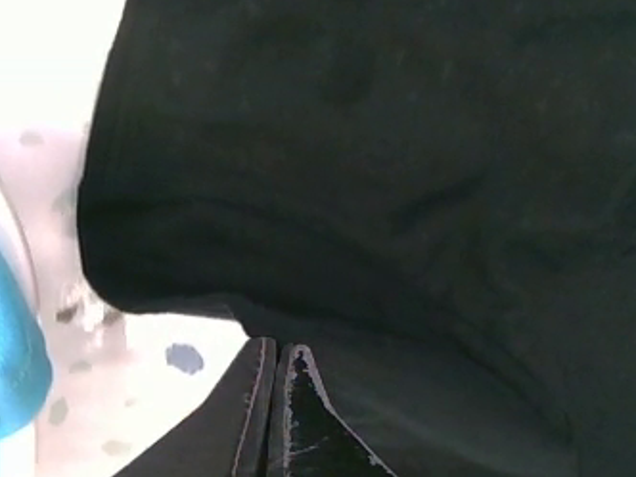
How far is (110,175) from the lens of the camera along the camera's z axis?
0.873 feet

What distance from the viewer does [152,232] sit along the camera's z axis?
0.271m

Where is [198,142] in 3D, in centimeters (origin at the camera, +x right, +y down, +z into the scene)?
(-4.3, -3.4, 26.8)

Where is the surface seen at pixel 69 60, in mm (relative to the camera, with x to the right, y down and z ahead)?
(-87, -62, 260)

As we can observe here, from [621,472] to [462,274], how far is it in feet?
0.361

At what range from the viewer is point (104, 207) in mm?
267

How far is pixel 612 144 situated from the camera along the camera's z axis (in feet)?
0.928

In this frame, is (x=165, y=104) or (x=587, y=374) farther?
(x=587, y=374)

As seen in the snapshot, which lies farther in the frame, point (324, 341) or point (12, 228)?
point (324, 341)

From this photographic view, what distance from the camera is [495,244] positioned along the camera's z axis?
28.6cm

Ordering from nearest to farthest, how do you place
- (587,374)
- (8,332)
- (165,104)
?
(8,332) → (165,104) → (587,374)

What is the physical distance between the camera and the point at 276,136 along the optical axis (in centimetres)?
27.1

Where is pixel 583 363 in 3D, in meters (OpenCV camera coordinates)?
(0.106, 0.049, 0.296)

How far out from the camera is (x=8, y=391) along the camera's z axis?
0.567 ft

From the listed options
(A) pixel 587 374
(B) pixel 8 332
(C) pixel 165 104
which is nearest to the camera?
(B) pixel 8 332

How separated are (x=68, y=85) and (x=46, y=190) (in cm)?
3.8

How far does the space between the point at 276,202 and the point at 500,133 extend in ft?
0.287

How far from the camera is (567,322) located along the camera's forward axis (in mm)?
293

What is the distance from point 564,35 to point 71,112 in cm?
18.1

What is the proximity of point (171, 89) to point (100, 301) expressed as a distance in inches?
3.22

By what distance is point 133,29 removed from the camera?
26.0cm

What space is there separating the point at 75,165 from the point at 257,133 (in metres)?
0.066

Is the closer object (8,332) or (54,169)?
(8,332)
